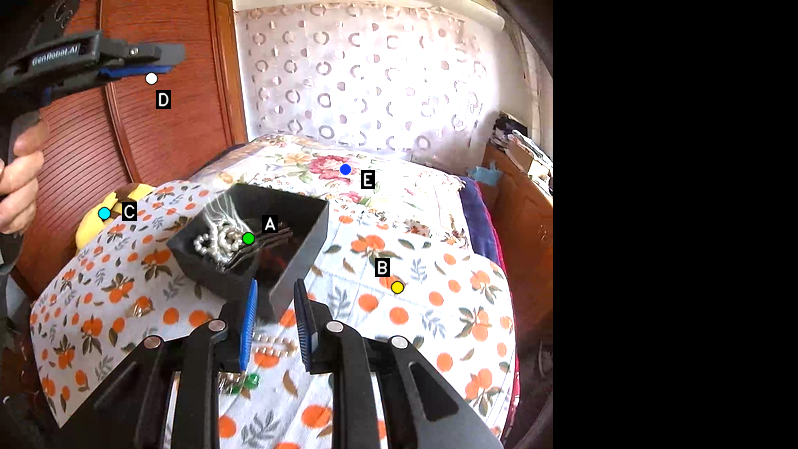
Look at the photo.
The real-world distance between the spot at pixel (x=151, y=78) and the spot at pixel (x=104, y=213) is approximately 68 cm.
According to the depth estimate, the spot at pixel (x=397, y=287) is 19 cm from the camera.
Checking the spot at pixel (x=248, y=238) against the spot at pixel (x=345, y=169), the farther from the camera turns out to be the spot at pixel (x=345, y=169).
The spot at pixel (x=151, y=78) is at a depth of 65 cm.
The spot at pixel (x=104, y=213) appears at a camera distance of 48 cm.
